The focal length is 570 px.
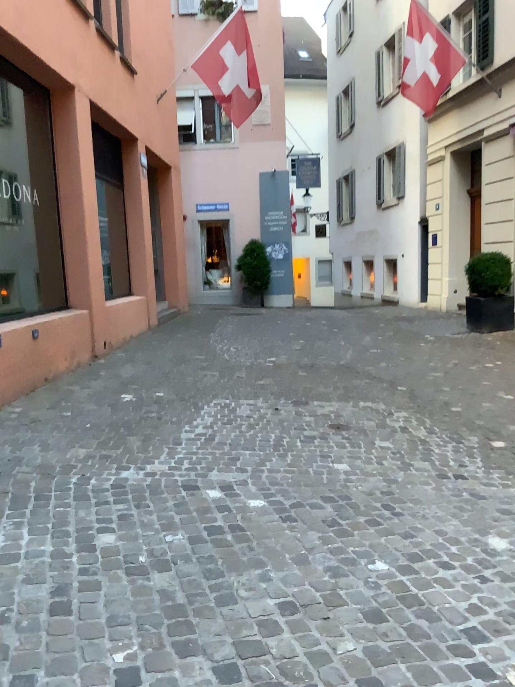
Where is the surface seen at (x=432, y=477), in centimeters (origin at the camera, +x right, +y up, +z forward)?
(110, -89, 358)

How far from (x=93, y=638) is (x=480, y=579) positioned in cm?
158

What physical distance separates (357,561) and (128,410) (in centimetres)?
269

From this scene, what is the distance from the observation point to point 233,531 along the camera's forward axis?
9.01 feet

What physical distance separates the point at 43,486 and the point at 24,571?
913 mm

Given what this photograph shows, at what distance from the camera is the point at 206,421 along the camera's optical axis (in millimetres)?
4543

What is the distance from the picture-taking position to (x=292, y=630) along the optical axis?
201 centimetres

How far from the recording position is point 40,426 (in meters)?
4.21

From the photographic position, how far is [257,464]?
12.1 feet

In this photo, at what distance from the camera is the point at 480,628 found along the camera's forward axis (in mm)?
2090

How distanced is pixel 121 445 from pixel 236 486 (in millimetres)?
986

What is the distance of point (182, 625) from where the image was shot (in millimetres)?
2010

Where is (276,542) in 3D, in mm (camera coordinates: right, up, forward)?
(93, -959, 2660)

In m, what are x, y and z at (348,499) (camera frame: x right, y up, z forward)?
(0.52, -0.91, 3.19)

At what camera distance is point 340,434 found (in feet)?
14.3

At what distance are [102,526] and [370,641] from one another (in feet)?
4.41

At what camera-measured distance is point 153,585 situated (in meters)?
2.24
